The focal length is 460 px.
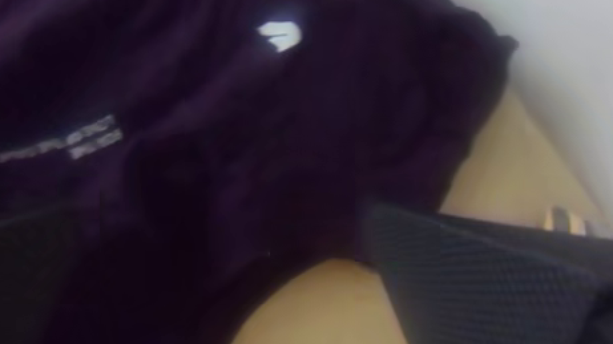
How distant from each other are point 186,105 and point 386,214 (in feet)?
0.735

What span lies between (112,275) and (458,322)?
0.648 ft

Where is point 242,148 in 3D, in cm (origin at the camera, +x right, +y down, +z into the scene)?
(-4.1, -1.5, 29.3)

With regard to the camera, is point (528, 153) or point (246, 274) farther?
point (528, 153)

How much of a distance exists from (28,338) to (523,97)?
737 mm

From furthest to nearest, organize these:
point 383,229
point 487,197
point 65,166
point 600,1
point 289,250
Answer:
1. point 600,1
2. point 487,197
3. point 289,250
4. point 65,166
5. point 383,229

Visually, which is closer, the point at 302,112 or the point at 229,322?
the point at 229,322

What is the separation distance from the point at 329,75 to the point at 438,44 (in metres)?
0.139

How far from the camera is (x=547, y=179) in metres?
0.455

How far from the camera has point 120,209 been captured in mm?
236

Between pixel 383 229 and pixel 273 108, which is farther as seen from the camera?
pixel 273 108

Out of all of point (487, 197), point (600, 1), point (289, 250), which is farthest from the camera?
point (600, 1)

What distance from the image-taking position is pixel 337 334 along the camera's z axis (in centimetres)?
30.4

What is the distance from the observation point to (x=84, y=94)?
26.8 cm

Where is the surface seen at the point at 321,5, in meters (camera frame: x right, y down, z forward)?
(0.015, -0.143, 0.380)

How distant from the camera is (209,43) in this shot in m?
0.325

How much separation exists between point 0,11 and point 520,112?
512 mm

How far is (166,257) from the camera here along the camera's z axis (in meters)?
0.244

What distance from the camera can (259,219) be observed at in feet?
0.913

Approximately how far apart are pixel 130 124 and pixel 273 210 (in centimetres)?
10.6

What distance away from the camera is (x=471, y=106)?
41.5 cm

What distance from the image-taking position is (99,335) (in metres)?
0.211

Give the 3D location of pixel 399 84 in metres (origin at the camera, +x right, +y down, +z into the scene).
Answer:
(0.080, -0.072, 0.377)
